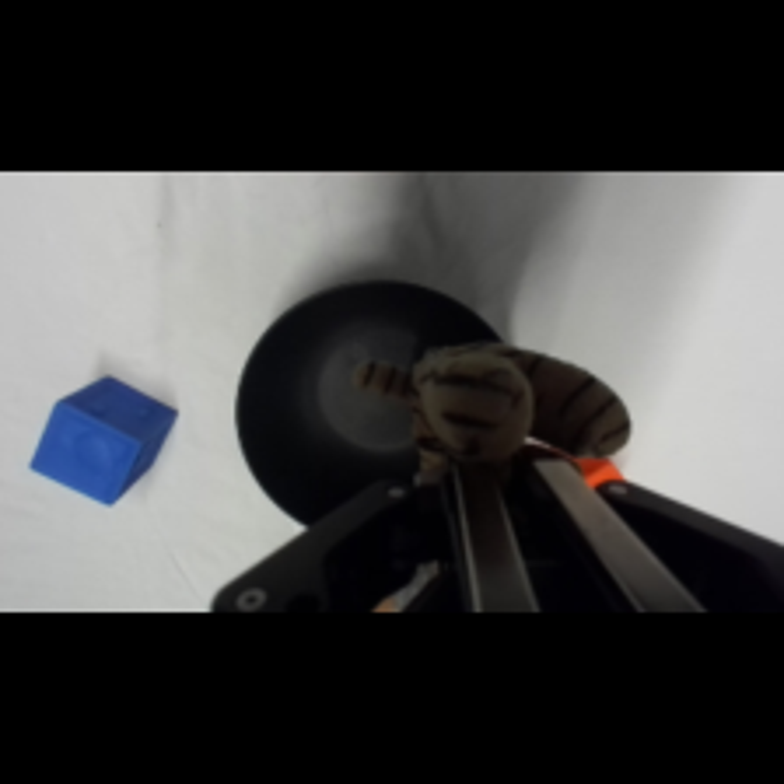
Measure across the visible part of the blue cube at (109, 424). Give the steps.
Real size ≈ 7.1 cm
Edge pixels: (78, 487), (128, 387)
Size in pixels = √((128 - 78)² + (487 - 387)²) = 112 px
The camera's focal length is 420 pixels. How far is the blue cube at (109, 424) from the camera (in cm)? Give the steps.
Distance from the camera = focal length · real size / size in pixels = 420 · 7.1 / 112 = 26.6 cm
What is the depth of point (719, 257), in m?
0.287
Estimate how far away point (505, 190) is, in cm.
27.0
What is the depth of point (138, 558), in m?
0.354
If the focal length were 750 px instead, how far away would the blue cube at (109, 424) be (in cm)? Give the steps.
Distance from the camera = focal length · real size / size in pixels = 750 · 7.1 / 112 = 47.5 cm
